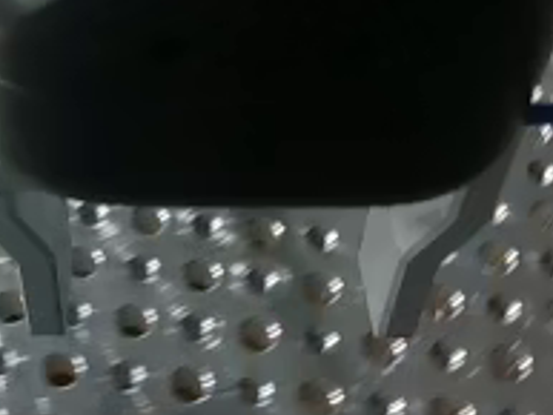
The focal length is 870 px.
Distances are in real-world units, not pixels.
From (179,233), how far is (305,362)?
4.4 centimetres

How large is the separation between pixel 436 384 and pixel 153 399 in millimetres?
63

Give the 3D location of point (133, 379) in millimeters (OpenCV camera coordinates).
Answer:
(-31, 38, 186)

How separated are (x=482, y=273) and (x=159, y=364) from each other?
82mm

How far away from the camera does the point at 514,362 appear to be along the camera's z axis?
8.06 inches

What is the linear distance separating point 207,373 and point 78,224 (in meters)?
0.05

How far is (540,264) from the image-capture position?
0.729ft

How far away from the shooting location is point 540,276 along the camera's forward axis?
220 millimetres

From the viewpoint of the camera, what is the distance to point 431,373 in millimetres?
199

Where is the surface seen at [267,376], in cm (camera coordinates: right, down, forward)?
(-0.2, 3.7, 19.2)

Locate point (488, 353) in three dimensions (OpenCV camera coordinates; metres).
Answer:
(0.048, 0.033, 0.205)

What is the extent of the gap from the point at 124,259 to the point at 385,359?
0.211 ft

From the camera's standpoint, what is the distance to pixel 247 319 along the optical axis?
0.655 feet

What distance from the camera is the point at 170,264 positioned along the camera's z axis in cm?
20.5

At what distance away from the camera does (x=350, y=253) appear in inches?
8.46

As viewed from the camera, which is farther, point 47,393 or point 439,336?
point 439,336

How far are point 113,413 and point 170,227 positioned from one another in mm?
51

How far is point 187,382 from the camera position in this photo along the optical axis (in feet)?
0.62

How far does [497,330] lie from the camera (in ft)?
0.69
